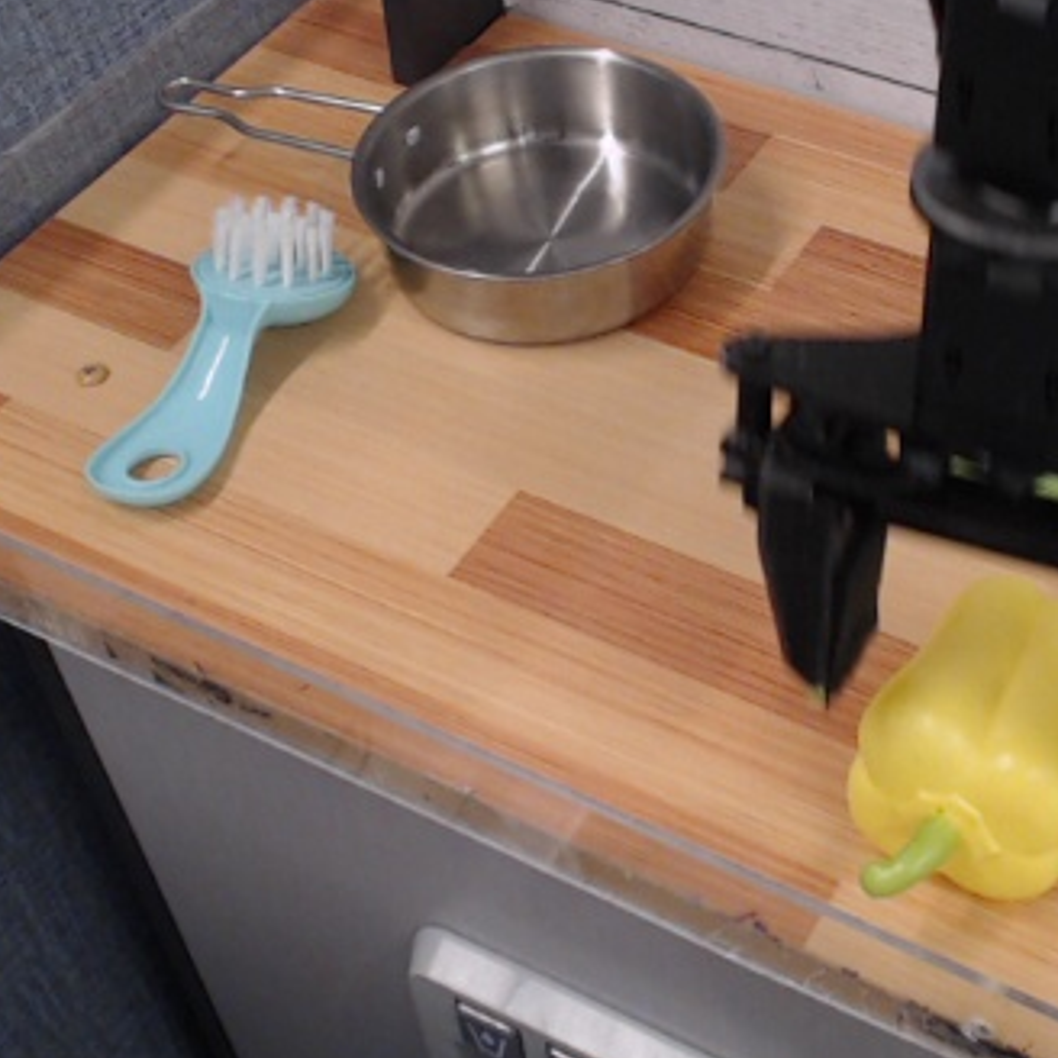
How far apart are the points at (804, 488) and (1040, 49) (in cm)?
9.2
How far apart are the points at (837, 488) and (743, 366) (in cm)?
2.7
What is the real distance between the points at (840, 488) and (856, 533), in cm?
1.7
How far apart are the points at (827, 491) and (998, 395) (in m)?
0.040
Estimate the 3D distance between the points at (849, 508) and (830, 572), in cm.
1.2
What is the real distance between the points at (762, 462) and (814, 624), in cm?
3.1
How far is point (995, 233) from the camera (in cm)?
28.7
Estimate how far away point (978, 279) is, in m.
0.302
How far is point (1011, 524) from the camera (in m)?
0.334
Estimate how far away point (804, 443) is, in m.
0.340
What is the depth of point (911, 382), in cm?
33.4
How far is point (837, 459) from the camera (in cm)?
34.3
